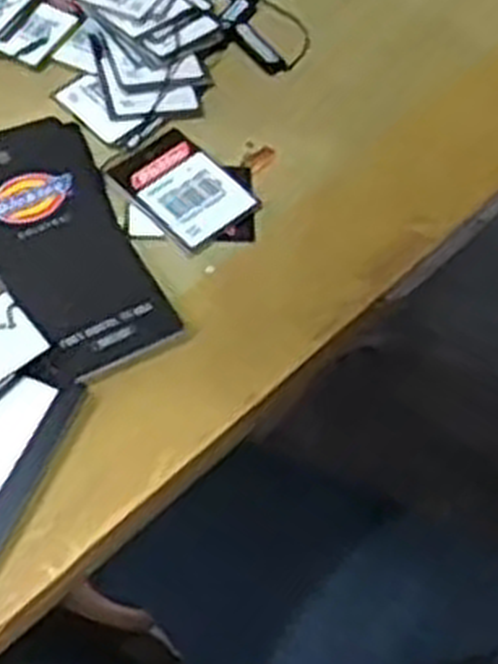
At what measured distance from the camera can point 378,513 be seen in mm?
608

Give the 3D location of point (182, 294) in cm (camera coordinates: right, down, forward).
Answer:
(-2.5, -1.4, 42.0)

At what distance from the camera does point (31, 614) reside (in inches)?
13.91

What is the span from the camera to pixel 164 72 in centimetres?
46.4

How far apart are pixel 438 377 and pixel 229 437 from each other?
677 mm

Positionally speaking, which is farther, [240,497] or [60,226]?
[240,497]

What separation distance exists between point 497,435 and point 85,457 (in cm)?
73.1

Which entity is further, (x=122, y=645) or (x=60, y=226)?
(x=122, y=645)

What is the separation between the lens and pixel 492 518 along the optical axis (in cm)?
107.5

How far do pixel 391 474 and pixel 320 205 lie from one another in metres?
0.684

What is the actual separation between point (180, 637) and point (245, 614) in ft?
0.189

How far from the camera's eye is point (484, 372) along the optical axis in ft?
3.341

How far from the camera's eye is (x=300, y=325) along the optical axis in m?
0.420

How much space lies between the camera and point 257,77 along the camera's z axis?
481mm

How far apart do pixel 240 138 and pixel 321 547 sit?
0.747 ft

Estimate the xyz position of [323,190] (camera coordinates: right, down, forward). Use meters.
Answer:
(0.030, -0.056, 0.451)

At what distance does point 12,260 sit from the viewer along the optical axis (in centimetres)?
40.8

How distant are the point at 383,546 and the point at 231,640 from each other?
0.095 meters

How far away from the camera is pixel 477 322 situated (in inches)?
39.08

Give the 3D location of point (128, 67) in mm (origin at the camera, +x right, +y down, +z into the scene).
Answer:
(-49, -108, 464)

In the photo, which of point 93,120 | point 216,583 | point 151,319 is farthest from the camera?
point 216,583

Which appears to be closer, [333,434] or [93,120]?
[93,120]

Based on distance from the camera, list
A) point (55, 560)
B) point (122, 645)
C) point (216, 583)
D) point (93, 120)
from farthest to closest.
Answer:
point (122, 645)
point (216, 583)
point (93, 120)
point (55, 560)
